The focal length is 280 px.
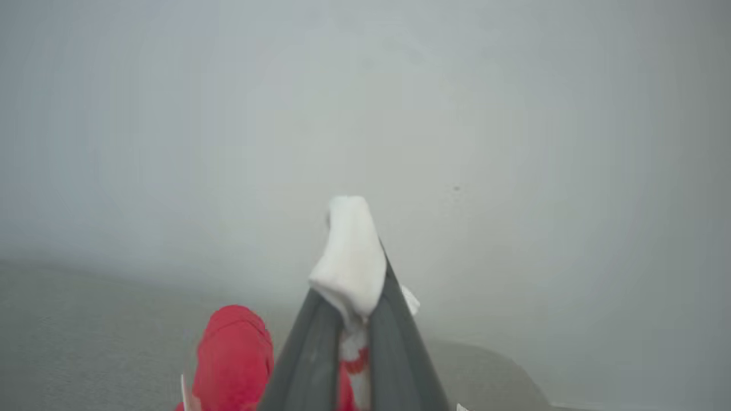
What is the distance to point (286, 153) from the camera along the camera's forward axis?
0.49m

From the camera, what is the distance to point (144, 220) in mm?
554

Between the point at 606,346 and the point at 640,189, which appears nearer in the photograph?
the point at 640,189

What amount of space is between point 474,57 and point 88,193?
76.1 centimetres

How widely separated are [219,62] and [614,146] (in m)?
0.67

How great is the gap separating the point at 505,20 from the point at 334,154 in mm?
329

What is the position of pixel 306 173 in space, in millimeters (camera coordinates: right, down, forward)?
(-104, -96, 498)

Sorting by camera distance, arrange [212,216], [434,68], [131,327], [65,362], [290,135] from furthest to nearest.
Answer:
[212,216] → [290,135] → [434,68] → [131,327] → [65,362]

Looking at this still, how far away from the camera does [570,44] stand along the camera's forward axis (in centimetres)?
40.8

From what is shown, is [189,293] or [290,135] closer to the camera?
[290,135]

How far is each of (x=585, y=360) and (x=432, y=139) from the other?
1.881 feet

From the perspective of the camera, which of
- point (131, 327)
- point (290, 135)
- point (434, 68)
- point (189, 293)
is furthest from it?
point (189, 293)

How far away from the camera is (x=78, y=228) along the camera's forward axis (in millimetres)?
573

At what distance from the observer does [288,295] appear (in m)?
0.59

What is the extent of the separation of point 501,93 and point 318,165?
0.32 m

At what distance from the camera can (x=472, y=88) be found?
0.44 m

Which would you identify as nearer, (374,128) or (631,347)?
(374,128)

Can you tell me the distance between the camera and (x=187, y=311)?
1.329 ft

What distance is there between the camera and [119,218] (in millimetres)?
557

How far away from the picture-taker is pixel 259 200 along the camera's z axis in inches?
20.52

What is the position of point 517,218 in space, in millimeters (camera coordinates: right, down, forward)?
(273, -16, 496)

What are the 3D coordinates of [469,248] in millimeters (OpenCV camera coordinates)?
(194, 40, 521)

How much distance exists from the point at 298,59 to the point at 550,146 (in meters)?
0.43
